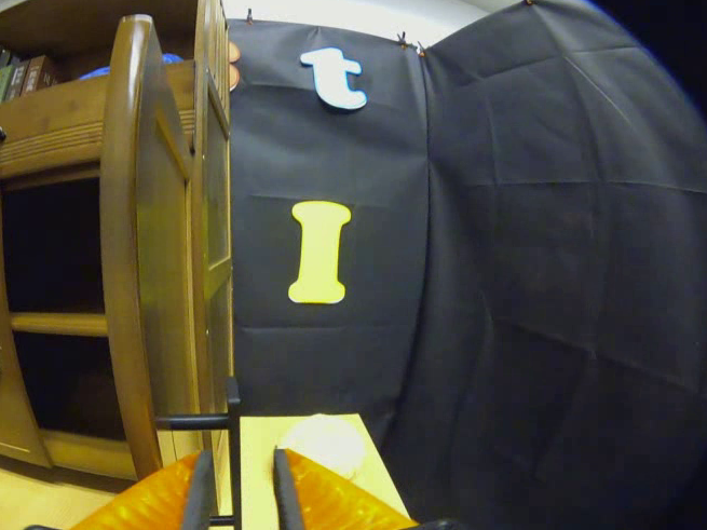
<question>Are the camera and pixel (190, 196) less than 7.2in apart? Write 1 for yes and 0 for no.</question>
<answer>0</answer>
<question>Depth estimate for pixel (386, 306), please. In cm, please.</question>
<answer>About 114.2cm.</answer>
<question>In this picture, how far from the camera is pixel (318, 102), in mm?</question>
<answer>About 1001mm.</answer>
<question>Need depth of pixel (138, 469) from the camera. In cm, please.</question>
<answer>About 9.8cm.</answer>
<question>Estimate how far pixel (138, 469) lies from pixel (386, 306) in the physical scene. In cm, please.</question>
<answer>About 106.3cm.</answer>
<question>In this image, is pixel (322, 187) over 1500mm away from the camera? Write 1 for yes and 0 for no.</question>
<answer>0</answer>
